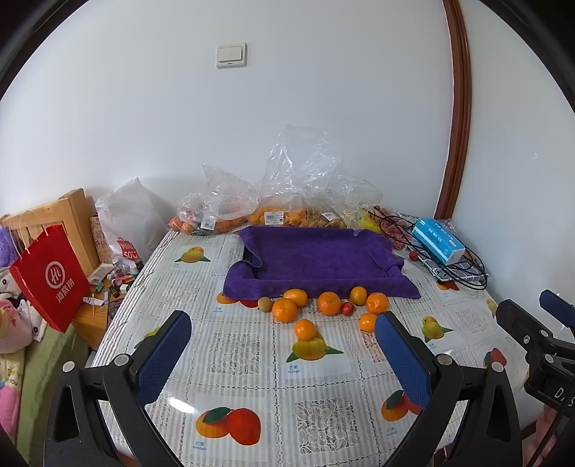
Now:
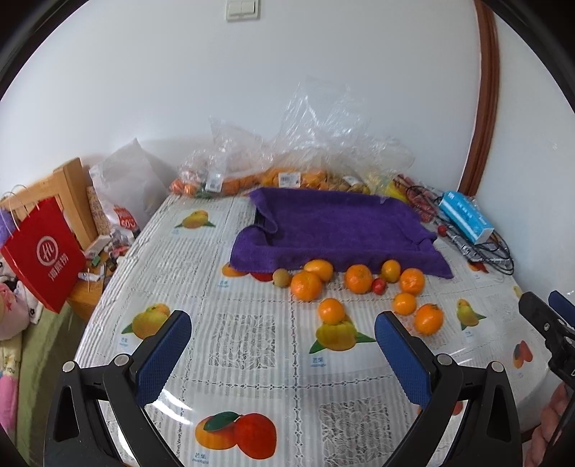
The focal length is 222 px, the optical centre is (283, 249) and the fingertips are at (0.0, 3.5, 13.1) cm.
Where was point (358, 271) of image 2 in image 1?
[328, 297]
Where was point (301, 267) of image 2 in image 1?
[281, 295]
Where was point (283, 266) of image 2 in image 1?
[266, 295]
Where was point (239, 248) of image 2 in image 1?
[230, 280]
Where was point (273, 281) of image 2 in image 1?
[258, 307]
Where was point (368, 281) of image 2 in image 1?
[337, 305]
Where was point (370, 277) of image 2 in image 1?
[338, 302]
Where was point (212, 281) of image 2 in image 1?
[209, 307]
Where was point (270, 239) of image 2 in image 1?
[256, 272]
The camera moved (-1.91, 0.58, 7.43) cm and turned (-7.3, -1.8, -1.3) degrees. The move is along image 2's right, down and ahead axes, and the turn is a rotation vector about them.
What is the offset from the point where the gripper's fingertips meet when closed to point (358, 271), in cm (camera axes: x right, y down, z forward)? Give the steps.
In image 1: (328, 297)
Lens distortion: too large to triangulate
Depth by eye ≈ 29.8 cm
Right of the camera ≈ 10.6 cm
Down from the camera ≈ 3.1 cm
From the fingertips = (right, down, depth) - fingertips = (10.6, 3.1, 29.8) - (0.0, 3.5, 13.1) = (10.6, -0.4, 16.7) cm
Is that point where the fingertips would close? no
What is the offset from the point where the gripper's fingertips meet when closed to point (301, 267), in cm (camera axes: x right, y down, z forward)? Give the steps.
In image 1: (281, 295)
Lens distortion: small
With the camera's turn undone = (281, 295) rotated by (7.3, 1.8, 1.3) degrees = (287, 266)
Shift in x = 287 - 301 = -14 px
Pixels from centre = 287 - 283 = 4 px
Depth = (focal length * move right - pixels from centre * move ahead) / shift = (222 * (-1.91) - 4 * 7.43) / (-14) = (-424.02 - 29.72) / (-14) = -453.74 / (-14) = 32.4 cm
Right of the camera = (x - centre x) * depth / focal length = (301 - 283) * 32.4 / 222 = 2.6 cm
Down from the camera = (y - centre y) * depth / focal length = (267 - 249) * 32.4 / 222 = 2.6 cm
From the fingertips = (right, down, depth) - fingertips = (2.6, 2.6, 32.4) - (0.0, 3.5, 13.1) = (2.6, -0.9, 19.3) cm
Is that point where the fingertips would close? no
